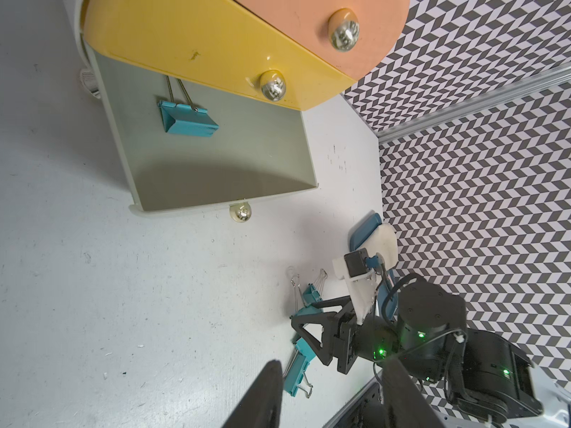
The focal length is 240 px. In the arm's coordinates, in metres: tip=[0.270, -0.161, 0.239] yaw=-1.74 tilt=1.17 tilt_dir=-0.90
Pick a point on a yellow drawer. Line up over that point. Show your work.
Yellow drawer: at (204, 42)
Where the gripper would land: (108, 333)
Offset right in the image ≈ -0.030 m (measured parallel to the ground, though from here the point appears right of the landing spot)
Offset up in the image ≈ 0.177 m
Image right, in the arm's axes = (cos(yaw), sin(yaw)) = (cos(-1.74), sin(-1.74)) = (-0.168, -0.986)
Image up, in the arm's axes = (-sin(yaw), cos(yaw)) = (0.986, -0.168)
Move = offset right * image right + offset up * image up = -0.030 * (-0.168, -0.986) + 0.177 * (0.986, -0.168) = (0.180, 0.000) m
New position = tip + move = (0.270, -0.161) + (0.180, 0.000) = (0.450, -0.161) m
Distance to move = sqrt(0.180^2 + 0.000^2) = 0.180 m
Lined up already (within 0.02 m)? 0.180 >= 0.02, so no
